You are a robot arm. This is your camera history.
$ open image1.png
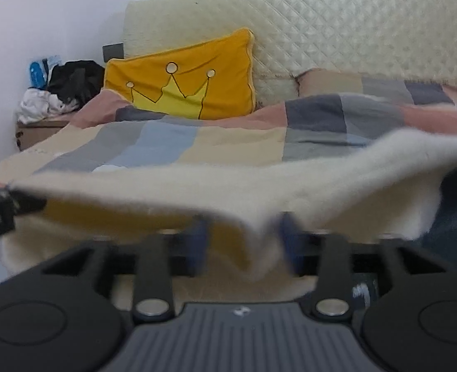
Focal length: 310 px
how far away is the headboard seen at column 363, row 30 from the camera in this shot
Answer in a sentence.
The distance from the camera to the headboard seen at column 363, row 30 comes out to 0.947 m.
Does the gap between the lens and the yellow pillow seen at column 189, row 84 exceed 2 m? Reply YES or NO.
NO
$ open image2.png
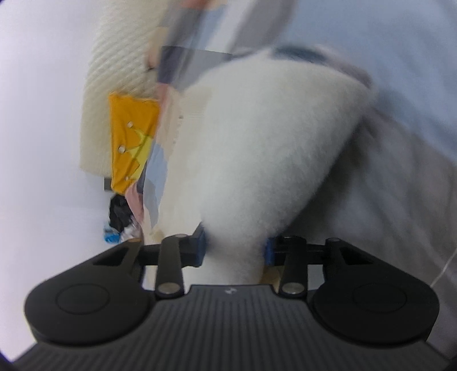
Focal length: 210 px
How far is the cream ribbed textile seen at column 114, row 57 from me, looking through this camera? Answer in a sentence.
The camera depth at the cream ribbed textile seen at column 114, row 57 is 0.878 m.
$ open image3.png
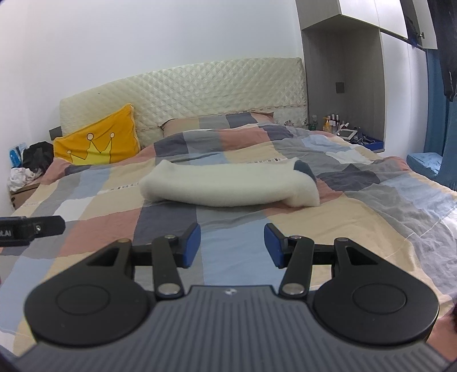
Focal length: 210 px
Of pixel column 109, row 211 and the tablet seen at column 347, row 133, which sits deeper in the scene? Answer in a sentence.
Measured from the camera, the farther of pixel column 109, row 211 and the tablet seen at column 347, row 133 is the tablet seen at column 347, row 133.
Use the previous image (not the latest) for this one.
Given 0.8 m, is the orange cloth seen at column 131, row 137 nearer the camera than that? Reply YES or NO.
NO
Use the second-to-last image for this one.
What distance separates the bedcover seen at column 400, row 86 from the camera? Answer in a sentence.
The picture puts the bedcover seen at column 400, row 86 at a depth of 0.093 m.
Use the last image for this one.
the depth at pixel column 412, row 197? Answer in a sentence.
From where the picture was taken, pixel column 412, row 197 is about 0.395 m away.
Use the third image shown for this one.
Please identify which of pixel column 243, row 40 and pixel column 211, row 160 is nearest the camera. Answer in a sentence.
The nearer to the camera, of pixel column 243, row 40 and pixel column 211, row 160, is pixel column 211, row 160.
